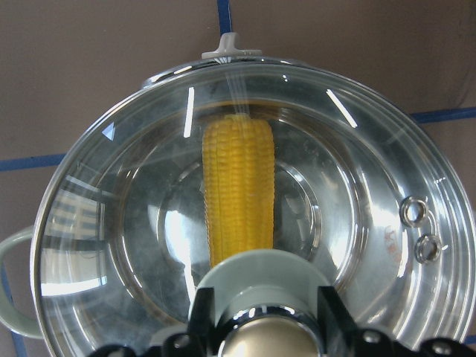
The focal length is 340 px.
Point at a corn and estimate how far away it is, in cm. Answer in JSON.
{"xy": [239, 145], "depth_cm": 22.3}
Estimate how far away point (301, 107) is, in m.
0.206
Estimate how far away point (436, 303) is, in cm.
20.8
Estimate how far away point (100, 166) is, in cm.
19.5
